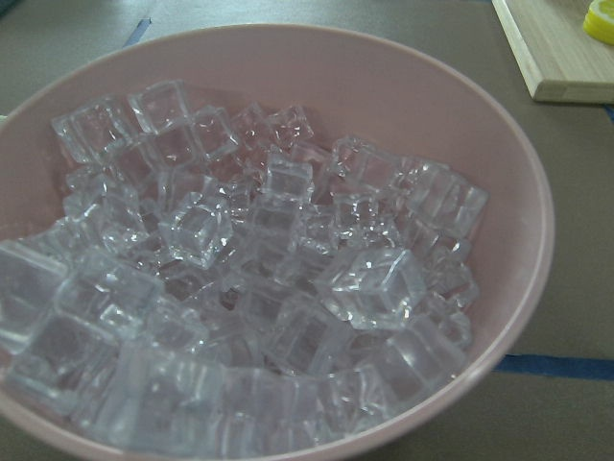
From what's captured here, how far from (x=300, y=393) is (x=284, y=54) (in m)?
0.171

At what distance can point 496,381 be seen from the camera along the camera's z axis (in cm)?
20.4

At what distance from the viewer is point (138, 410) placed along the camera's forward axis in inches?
4.56

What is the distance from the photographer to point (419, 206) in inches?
7.96

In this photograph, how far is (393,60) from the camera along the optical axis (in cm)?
21.2

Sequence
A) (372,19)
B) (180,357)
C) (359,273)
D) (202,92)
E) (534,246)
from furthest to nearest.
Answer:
(372,19)
(202,92)
(359,273)
(534,246)
(180,357)

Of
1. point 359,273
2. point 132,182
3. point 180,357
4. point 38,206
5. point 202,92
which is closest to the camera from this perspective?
point 180,357

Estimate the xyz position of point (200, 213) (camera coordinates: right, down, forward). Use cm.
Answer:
(-4.8, -0.9, 20.3)

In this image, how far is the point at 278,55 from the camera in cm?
22.8

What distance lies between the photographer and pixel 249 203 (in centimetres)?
21.8

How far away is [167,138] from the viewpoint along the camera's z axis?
0.718 feet

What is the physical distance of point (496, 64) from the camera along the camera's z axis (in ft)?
1.229

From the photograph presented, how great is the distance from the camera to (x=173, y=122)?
0.221m

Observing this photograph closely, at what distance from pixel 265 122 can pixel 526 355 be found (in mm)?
175

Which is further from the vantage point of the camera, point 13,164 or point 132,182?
point 132,182

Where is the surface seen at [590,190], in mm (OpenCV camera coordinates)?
(178, -27, 280)

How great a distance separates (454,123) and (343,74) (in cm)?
6.3

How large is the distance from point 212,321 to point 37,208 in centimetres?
9.2

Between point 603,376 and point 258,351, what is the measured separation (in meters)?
0.163

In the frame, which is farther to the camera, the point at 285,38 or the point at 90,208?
the point at 285,38

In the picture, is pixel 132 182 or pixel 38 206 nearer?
pixel 38 206

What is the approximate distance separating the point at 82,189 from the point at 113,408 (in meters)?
0.108

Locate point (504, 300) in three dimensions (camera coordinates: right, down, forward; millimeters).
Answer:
(64, 22, 146)
